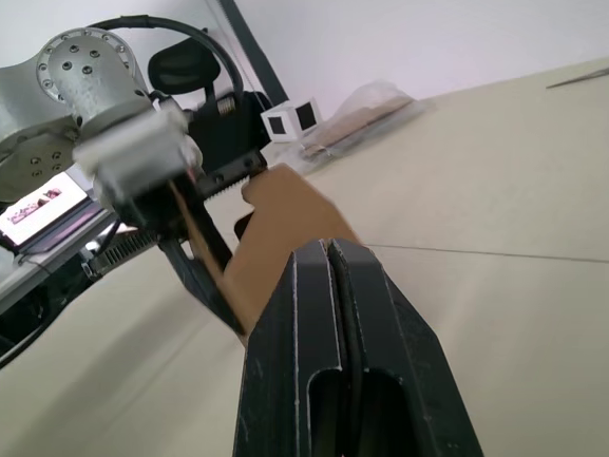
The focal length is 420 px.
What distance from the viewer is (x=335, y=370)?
6.1cm

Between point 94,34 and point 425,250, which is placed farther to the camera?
point 425,250

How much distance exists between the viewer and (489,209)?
35.7cm

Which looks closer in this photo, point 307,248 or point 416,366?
point 416,366

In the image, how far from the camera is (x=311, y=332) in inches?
2.55

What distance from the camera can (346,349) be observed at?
2.54 inches

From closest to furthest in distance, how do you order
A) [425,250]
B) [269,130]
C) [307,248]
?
1. [307,248]
2. [425,250]
3. [269,130]

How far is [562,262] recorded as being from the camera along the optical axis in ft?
0.88

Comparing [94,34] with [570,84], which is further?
[570,84]

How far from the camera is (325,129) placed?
683mm

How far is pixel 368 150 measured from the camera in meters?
0.59

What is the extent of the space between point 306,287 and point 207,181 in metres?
0.15

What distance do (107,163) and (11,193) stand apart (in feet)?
0.38

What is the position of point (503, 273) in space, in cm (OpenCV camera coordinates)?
(13.6, 3.1, 28.4)

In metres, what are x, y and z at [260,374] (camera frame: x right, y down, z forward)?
(-0.007, 0.021, 0.061)

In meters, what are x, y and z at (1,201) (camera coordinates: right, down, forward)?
(-0.198, -0.018, 0.261)

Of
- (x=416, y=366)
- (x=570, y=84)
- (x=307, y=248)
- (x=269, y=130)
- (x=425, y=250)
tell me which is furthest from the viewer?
(x=269, y=130)

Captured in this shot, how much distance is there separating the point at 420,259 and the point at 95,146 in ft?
0.83

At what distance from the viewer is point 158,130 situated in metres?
0.20

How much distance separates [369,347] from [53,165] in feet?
0.86

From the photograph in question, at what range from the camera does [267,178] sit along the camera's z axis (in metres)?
0.22

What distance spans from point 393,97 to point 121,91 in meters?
0.54

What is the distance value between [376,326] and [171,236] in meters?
0.17
